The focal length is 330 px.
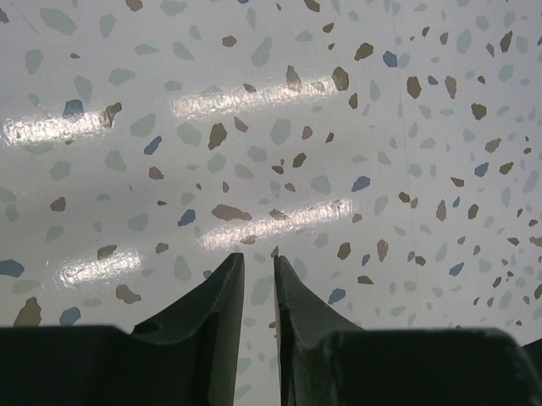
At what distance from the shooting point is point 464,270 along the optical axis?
1.109 feet

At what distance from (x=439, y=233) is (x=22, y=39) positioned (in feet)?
1.189

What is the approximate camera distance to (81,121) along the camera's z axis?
0.219 meters

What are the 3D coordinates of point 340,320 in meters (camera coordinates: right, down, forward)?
(0.016, 0.028, 0.079)

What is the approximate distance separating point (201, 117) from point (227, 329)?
0.184m

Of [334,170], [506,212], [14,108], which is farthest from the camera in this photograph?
[506,212]

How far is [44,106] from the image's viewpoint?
21.2 centimetres

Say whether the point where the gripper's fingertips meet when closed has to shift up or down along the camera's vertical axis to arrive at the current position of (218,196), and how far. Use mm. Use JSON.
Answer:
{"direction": "up", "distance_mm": 31}

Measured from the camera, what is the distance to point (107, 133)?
225 mm

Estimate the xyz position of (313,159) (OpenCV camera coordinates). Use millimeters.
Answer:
(31, -38, 271)

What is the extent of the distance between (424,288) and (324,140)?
0.598 feet

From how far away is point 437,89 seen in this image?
29.5 centimetres

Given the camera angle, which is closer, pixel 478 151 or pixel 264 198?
pixel 264 198

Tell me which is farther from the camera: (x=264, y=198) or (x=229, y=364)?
(x=264, y=198)

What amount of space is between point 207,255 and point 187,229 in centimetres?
2.5

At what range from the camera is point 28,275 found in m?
0.224

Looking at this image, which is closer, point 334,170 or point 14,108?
point 14,108

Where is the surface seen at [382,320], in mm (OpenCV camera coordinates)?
(102, 112, 318)

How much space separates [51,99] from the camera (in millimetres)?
212

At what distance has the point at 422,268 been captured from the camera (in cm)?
32.1

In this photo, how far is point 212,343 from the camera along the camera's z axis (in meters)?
0.071

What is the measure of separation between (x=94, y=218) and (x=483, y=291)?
0.379m

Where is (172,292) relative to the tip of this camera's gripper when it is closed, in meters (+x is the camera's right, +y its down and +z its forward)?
(-0.073, 0.043, 0.107)

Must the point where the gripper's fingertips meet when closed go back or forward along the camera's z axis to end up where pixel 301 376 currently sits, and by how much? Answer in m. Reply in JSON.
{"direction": "back", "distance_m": 0.101}

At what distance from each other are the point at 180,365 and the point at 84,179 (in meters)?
0.217

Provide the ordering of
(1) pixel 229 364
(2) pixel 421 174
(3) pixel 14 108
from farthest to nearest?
(2) pixel 421 174
(3) pixel 14 108
(1) pixel 229 364

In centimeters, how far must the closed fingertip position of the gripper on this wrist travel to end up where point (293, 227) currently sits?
12.9
